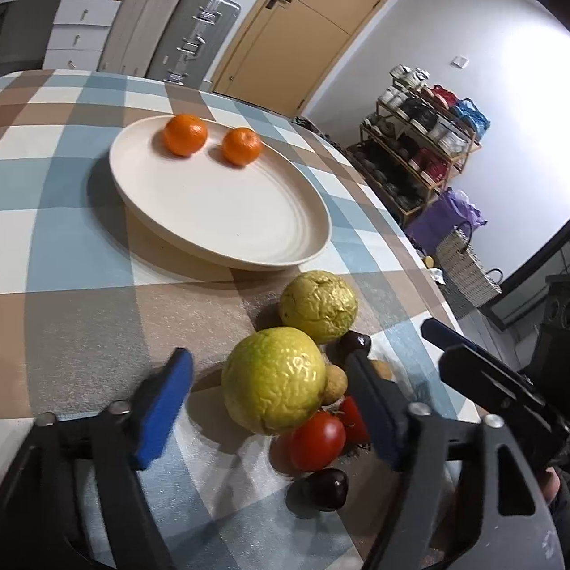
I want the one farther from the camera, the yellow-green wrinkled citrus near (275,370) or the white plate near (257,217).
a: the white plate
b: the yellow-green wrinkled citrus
a
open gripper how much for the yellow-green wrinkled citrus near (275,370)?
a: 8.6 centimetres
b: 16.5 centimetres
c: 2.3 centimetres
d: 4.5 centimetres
d
